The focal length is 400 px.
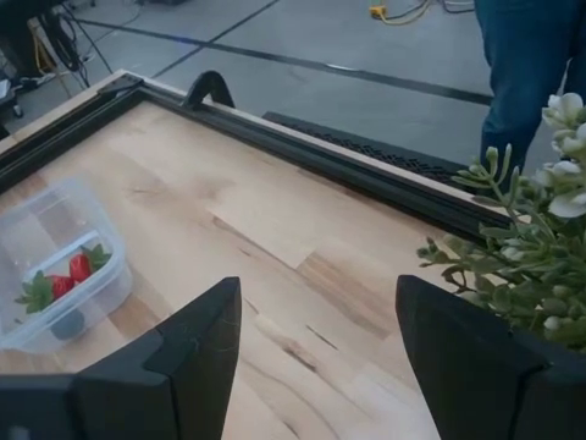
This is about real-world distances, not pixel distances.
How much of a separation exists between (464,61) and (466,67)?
0.232ft

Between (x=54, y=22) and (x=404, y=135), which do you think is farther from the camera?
(x=404, y=135)

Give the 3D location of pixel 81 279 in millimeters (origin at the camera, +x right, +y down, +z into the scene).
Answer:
(-185, 52, 338)

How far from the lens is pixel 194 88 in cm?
51.5

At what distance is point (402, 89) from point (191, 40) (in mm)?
1967

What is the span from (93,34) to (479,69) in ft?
12.327

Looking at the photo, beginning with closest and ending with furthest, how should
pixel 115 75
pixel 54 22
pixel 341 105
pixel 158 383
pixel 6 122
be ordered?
pixel 158 383, pixel 115 75, pixel 54 22, pixel 341 105, pixel 6 122

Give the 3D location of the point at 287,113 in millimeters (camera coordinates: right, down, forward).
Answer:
(-31, -566, 2103)

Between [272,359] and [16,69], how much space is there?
152.53 inches

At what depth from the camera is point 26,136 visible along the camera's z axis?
616mm

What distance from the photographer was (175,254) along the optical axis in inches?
14.19

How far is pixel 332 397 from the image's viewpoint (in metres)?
0.242

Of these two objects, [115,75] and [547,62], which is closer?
[115,75]

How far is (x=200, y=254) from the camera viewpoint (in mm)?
353

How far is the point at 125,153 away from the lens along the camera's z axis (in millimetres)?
510

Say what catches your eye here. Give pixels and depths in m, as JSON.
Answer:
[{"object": "strawberry", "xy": [73, 271], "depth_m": 0.338}]

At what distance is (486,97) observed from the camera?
5.934 ft

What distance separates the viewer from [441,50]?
85.54 inches
